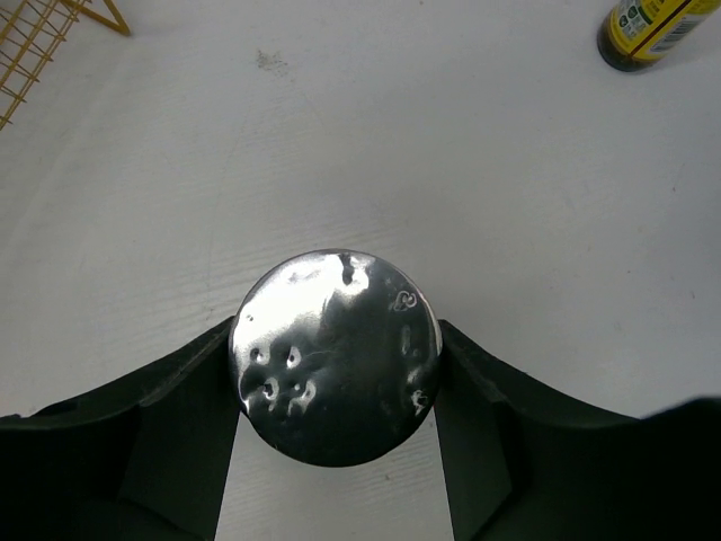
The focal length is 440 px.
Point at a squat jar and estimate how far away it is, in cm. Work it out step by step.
Pixel: (335, 361)
Edges: (335, 250), (335, 466)
Size in pixels = 466 - 250 = 216 px
Actual size ~ 5.3 cm
Depth = focal length * actual size / size in pixels = 440 * 5.3 / 216 = 10.8 cm
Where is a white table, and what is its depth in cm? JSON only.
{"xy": [451, 169], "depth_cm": 27.3}
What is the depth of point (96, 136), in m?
0.267
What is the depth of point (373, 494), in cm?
25.1
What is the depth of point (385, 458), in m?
0.253
